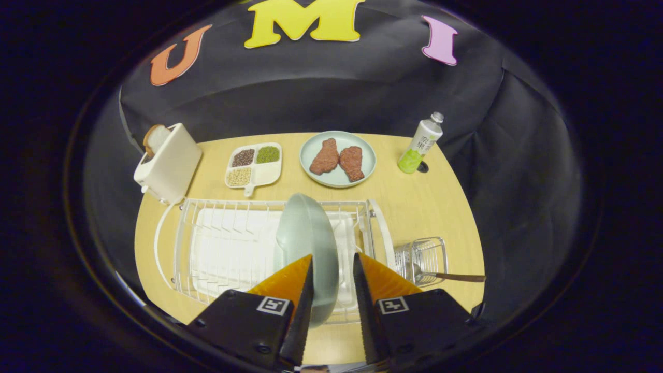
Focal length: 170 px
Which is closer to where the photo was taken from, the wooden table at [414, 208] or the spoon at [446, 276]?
The spoon is in front.
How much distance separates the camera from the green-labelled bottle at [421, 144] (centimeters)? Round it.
Depth: 36 centimeters.
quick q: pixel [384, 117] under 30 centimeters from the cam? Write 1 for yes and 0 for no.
0
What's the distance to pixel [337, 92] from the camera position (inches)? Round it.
Somewhere near 19 inches.
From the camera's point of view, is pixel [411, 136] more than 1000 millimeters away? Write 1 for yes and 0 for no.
0
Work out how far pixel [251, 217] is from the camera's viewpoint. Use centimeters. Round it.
Roughly 34 centimeters.
